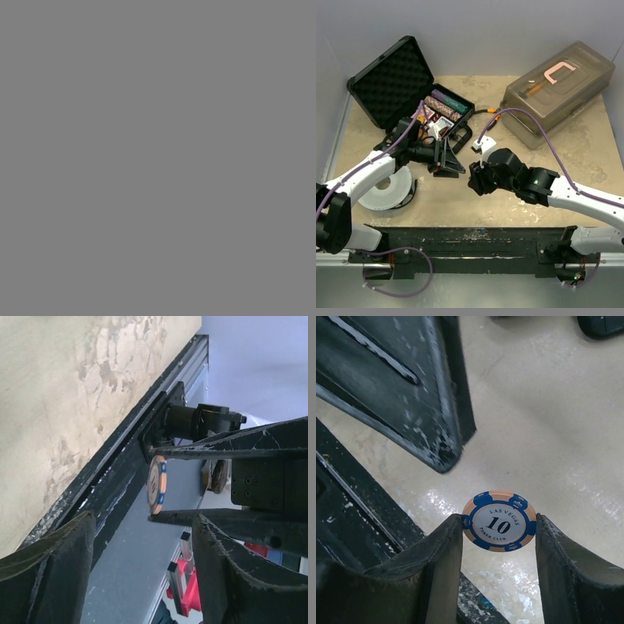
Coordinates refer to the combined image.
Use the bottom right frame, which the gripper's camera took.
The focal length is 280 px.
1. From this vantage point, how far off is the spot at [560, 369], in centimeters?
The depth of the spot at [560, 369] is 29.1 cm.
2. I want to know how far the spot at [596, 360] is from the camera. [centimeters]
The spot at [596, 360] sits 28.0 cm from the camera.
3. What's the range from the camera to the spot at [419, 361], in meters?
Looking through the camera, the spot at [419, 361] is about 0.098 m away.
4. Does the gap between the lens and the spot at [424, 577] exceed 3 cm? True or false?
True.
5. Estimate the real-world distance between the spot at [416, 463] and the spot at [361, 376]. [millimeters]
Taking depth into account, the spot at [416, 463] and the spot at [361, 376] are 236 mm apart.
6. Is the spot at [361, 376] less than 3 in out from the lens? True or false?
False.
